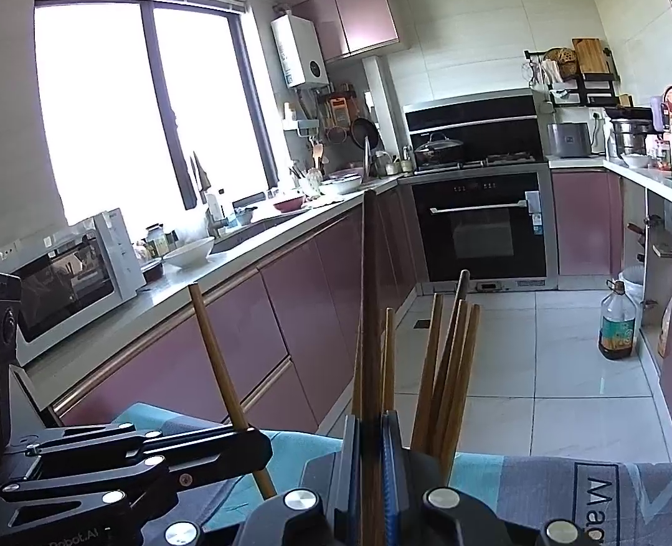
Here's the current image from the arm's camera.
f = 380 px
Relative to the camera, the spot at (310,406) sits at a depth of 1.29 m.
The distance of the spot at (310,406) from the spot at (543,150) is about 2.10 m.
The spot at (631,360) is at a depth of 1.25 m.
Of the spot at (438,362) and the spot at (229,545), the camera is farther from the spot at (438,362).
